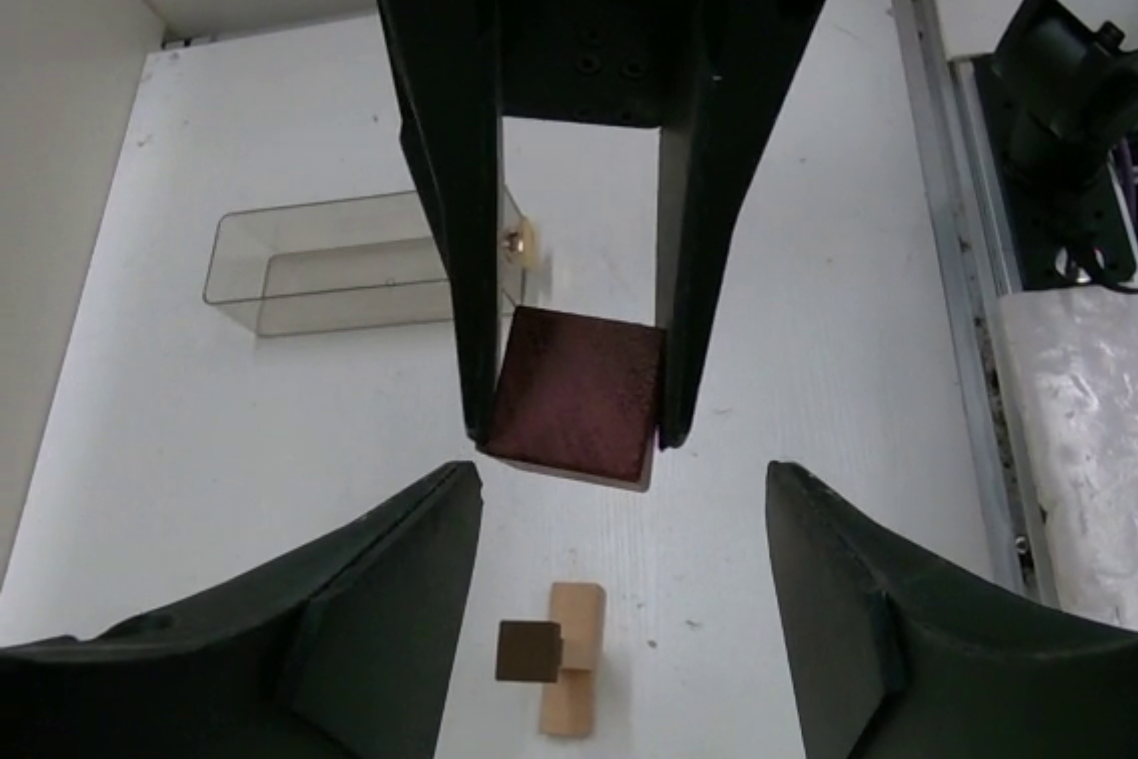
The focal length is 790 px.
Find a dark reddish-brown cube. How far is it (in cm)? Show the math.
Position in the image: (576, 401)
Edge pixels: (499, 378), (658, 410)
Span in pixels = sqrt((658 - 499)^2 + (410 - 378)^2) = 162 px
Actual span ≈ 3.0 cm
Depth = focal length * actual span / span in pixels = 790 * 3.0 / 162 = 14.6 cm
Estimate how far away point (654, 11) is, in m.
0.15
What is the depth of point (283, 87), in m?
0.71
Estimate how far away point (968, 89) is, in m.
0.58
